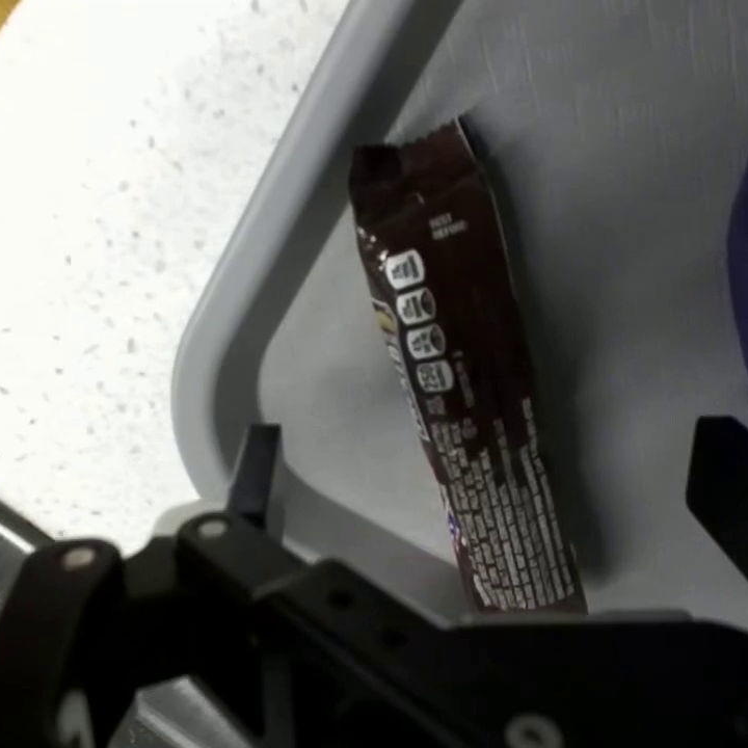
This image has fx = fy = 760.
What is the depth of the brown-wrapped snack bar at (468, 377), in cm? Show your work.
Actual size ≈ 3.0 cm
Endpoints: (404, 392), (532, 363)
Size in pixels = √((532 − 404)² + (392 − 363)²) = 131 px
Distance = focal length × actual size ÷ size in pixels = 760 × 3.0 ÷ 131 = 17.4 cm
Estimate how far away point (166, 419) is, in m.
0.22
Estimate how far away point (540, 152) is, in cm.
17.6
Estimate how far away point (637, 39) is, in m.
0.16
